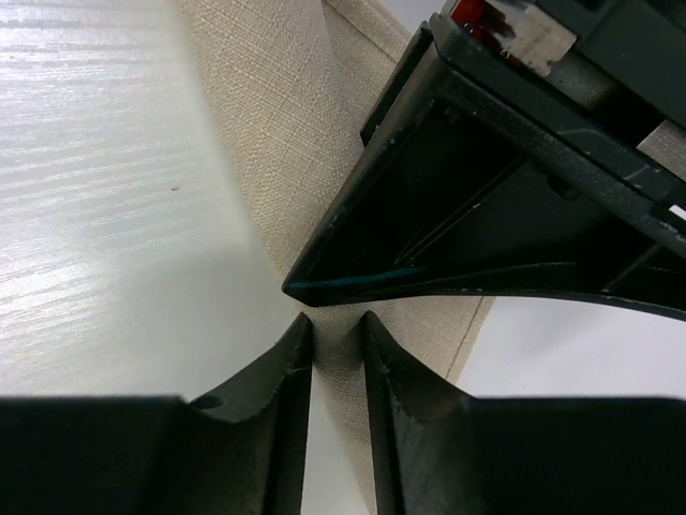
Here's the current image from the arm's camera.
est. distance point column 122, row 117 to the napkin at column 269, row 129	5 cm
point column 106, row 344 z-depth	14 cm
measured depth of point column 122, row 117	13 cm
the napkin at column 269, row 129 z distance from camera	13 cm
measured depth of point column 181, row 371	15 cm
viewer distance to point column 112, row 128	13 cm
point column 567, row 48 range from camera	7 cm
spatial distance point column 54, row 283 to point column 112, row 128	5 cm
